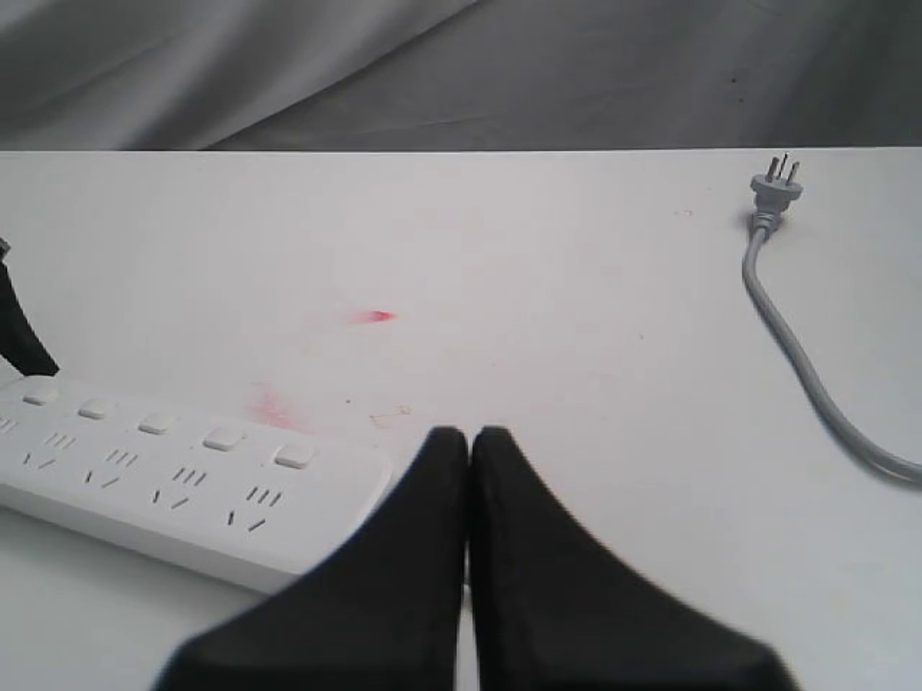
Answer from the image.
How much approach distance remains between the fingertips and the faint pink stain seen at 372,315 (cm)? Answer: 35.0 centimeters
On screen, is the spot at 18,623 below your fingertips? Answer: yes
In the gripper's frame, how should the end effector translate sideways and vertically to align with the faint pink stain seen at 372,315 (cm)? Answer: 5.7 centimeters left, 9.4 centimeters down
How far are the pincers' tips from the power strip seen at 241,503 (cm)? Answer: 22.2 centimeters
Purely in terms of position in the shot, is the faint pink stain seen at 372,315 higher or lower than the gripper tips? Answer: higher
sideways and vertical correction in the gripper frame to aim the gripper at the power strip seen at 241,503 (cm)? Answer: 9.6 centimeters left, 11.3 centimeters down
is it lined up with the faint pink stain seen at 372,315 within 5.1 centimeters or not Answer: no
